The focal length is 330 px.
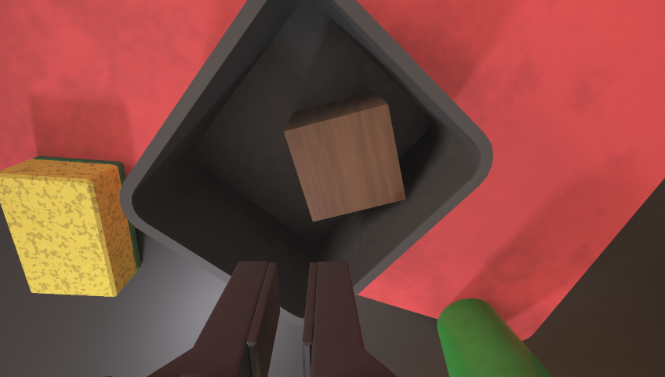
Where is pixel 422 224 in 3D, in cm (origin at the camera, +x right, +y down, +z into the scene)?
(4.5, 1.8, 16.5)

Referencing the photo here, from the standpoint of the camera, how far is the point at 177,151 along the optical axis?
18.6cm

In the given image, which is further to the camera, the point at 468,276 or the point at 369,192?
the point at 468,276

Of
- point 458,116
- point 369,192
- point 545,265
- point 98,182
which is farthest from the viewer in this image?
point 545,265

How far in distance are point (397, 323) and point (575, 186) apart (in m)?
0.19

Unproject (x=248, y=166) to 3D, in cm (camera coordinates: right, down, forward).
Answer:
(-6.1, -1.6, 23.8)

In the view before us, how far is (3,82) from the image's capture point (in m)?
0.21

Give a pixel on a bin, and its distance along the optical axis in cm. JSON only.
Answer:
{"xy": [251, 160], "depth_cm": 23.6}

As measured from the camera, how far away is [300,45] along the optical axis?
0.21 metres

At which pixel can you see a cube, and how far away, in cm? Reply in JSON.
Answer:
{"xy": [345, 155], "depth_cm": 17.8}

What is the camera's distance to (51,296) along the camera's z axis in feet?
0.93

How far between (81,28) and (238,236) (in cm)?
16.1

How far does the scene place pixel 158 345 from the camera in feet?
1.02

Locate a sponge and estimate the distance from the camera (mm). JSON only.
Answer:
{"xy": [70, 225], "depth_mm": 214}

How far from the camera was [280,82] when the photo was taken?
216 millimetres

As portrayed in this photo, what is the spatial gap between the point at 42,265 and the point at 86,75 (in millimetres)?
133

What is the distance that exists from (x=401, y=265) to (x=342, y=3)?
213mm

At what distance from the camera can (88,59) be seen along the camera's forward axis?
210 mm

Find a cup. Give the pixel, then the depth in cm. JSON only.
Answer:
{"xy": [483, 343], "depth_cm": 24.7}

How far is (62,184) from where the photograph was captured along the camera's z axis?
0.666ft

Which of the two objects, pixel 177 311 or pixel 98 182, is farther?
pixel 177 311
